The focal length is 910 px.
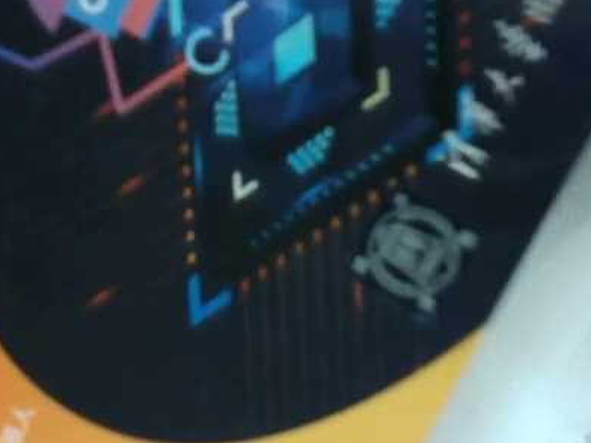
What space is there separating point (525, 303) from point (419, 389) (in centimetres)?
2.2

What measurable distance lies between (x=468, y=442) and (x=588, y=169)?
0.048 metres

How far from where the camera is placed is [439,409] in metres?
0.148

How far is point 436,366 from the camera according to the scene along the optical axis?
0.148 meters

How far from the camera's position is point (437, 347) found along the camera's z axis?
148 millimetres

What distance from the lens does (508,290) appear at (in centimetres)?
14.5

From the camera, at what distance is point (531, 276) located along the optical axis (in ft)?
0.471

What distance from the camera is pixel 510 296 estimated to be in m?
0.145

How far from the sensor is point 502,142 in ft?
0.478

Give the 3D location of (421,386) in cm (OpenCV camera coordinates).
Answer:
(2.1, 2.7, 14.9)

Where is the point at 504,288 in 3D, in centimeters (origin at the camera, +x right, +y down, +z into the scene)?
(3.4, 1.1, 14.5)

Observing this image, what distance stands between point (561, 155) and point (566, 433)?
4.4 centimetres

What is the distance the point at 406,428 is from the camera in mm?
149

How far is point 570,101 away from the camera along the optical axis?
143 mm

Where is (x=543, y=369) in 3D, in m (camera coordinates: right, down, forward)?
(0.039, 0.023, 0.142)
